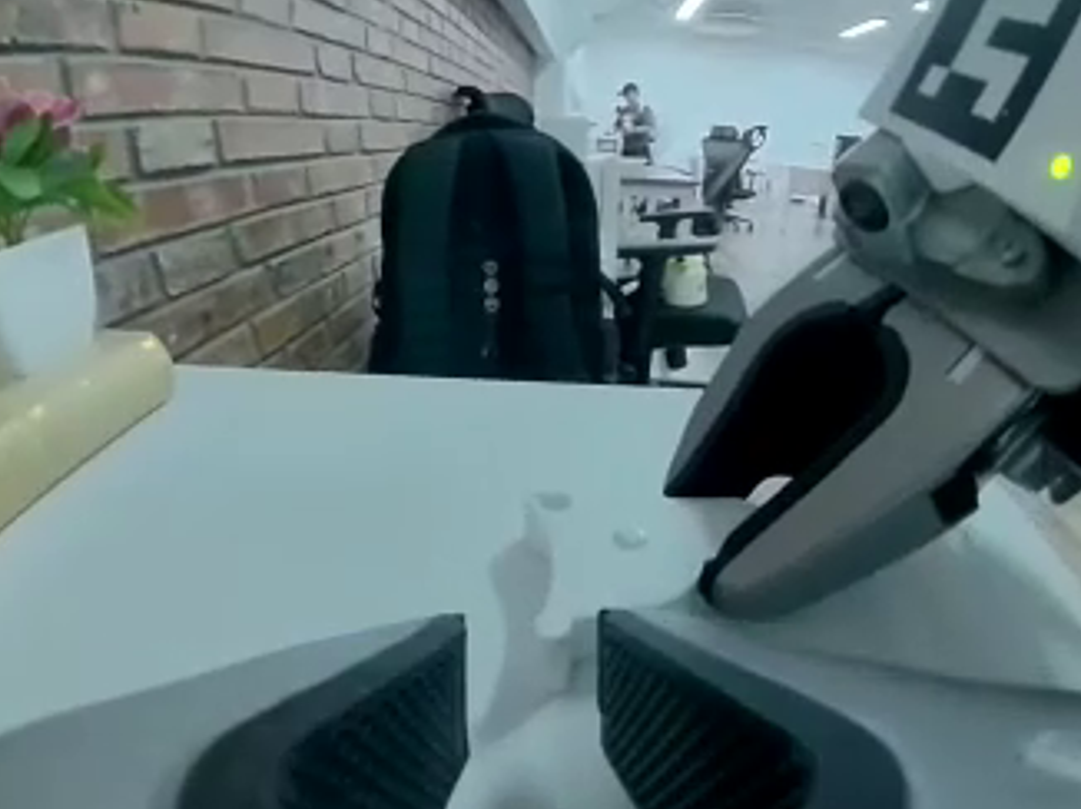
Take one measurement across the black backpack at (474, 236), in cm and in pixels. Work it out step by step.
Real size ≈ 30.1 cm
Edges: (381, 233), (596, 242)
Size in the image = sqrt((596 - 381)^2 + (242 - 233)^2) = 215 px
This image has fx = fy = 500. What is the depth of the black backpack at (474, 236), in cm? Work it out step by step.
Distance = focal length * real size / size in the image = 500 * 30.1 / 215 = 70.0 cm
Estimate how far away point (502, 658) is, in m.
0.133
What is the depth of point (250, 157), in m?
0.531
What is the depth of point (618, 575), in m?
0.160
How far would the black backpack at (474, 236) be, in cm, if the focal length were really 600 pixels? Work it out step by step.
Distance = focal length * real size / size in the image = 600 * 30.1 / 215 = 84.0 cm
